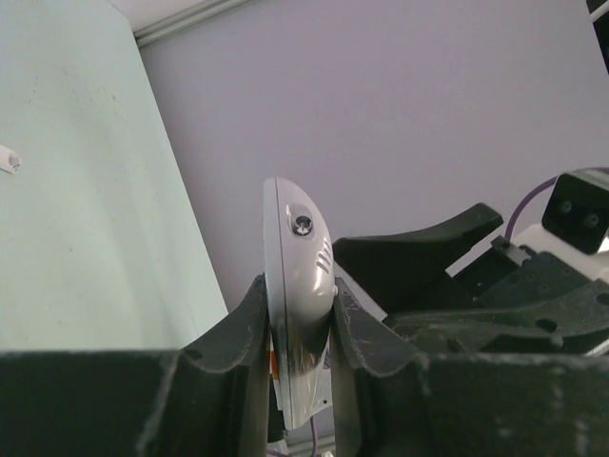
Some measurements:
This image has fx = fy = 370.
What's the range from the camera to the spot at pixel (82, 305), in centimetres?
41.1 centimetres

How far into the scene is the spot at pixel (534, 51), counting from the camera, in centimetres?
79.2 centimetres

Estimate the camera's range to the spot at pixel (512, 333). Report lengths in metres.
0.175 metres

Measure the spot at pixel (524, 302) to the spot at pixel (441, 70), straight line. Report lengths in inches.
28.9 inches

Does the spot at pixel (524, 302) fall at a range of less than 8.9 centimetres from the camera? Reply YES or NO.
NO

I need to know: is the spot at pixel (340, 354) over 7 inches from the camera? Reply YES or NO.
NO

